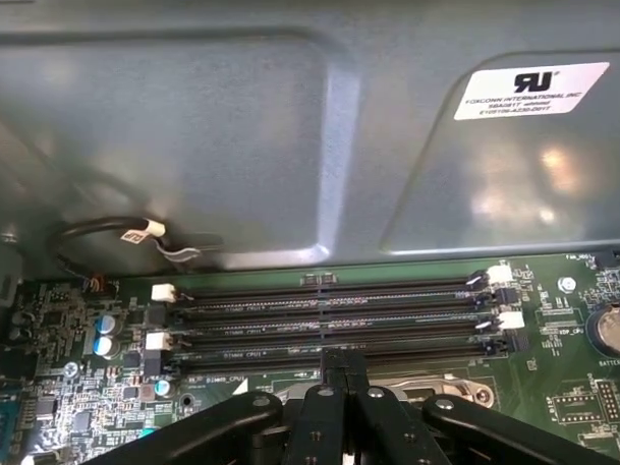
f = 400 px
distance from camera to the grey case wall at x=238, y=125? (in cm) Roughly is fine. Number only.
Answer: 10
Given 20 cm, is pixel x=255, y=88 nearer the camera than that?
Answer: Yes.
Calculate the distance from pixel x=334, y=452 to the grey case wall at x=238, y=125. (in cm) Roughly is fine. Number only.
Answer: 8
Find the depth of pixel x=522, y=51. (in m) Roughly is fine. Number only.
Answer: 0.08
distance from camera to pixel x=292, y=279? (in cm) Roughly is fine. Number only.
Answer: 19
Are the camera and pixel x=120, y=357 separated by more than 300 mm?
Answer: No.
